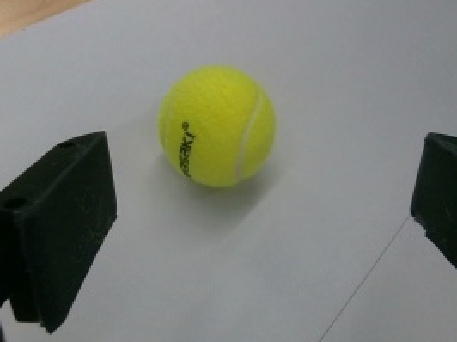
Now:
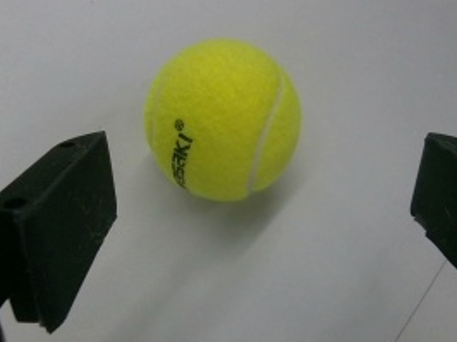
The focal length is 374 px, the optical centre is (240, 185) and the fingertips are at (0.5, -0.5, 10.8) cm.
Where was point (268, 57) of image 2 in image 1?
[250, 78]
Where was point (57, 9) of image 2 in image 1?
[84, 45]
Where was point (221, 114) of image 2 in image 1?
[215, 117]
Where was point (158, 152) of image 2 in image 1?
[169, 147]
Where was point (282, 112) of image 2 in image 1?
[260, 117]
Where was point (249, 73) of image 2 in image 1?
[235, 88]
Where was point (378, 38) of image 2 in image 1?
[344, 66]
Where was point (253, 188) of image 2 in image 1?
[241, 175]
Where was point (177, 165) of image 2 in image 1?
[183, 156]
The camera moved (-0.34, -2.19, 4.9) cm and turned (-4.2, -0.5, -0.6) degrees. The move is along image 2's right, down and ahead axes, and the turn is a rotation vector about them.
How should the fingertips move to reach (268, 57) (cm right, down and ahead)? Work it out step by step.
Same point in image 1: (250, 78)
Lens distortion: small
Corrected for the turn = (250, 78) rotated by (4.2, 0.5, 0.6) degrees = (255, 48)
Parallax in x = 255 - 268 = -13 px
Pixels from centre = 255 - 240 = 15 px
Depth = (focal length · move right - pixels from centre · move ahead) / parallax = (374 · (-0.34) - 15 · 4.9) / (-13) = (-127.16 - 73.5) / (-13) = -200.66 / (-13) = 15.4 cm
Right of the camera = (x - centre x) · depth / focal length = (268 - 240) · 15.4 / 374 = 1.2 cm
Down from the camera = (y - centre y) · depth / focal length = (57 - 185) · 15.4 / 374 = -5.3 cm
Offset = (right, down, depth) - fingertips = (1.2, -5.3, 15.4) - (0.5, -0.5, 10.8) = (0.7, -4.8, 4.6) cm
Is that point where the fingertips would close? no
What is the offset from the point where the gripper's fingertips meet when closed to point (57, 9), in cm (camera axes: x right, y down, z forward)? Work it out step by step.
Same point in image 1: (84, 45)
Lens distortion: small
Corrected for the turn = (84, 45) rotated by (4.2, 0.5, 0.6) degrees = (85, 12)
Parallax in x = 85 - 57 = 28 px
Pixels from centre = 85 - 240 = -155 px
Depth = (focal length · move right - pixels from centre · move ahead) / parallax = (374 · (-0.34) - (-155) · 4.9) / 28 = (-127.16 - (-759.5)) / 28 = 632.34 / 28 = 22.6 cm
Right of the camera ≈ -11.2 cm
Down from the camera ≈ -10.8 cm
Offset = (right, down, depth) - fingertips = (-11.2, -10.8, 22.6) - (0.5, -0.5, 10.8) = (-11.7, -10.3, 11.8) cm
Is that point where the fingertips would close? no
